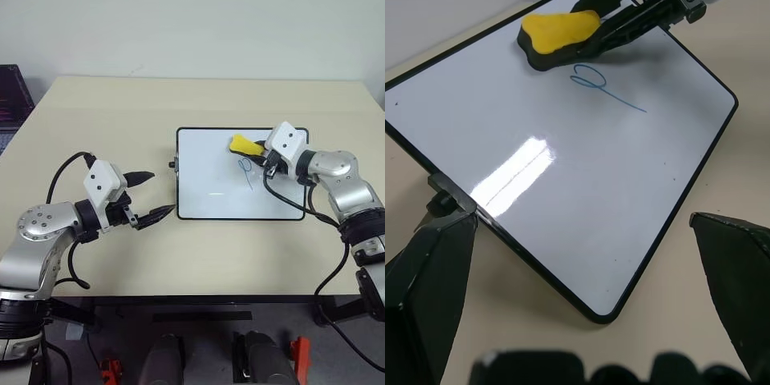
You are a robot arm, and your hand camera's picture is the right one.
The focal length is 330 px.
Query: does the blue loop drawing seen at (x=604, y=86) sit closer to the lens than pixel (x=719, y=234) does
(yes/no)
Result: No
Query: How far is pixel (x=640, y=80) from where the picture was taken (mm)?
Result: 292mm
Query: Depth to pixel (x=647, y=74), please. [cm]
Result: 30.0cm
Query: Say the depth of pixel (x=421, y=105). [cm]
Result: 19.0cm
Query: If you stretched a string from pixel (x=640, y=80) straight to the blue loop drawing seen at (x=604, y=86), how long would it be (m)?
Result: 0.043m
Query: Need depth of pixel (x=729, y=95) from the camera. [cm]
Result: 34.4cm
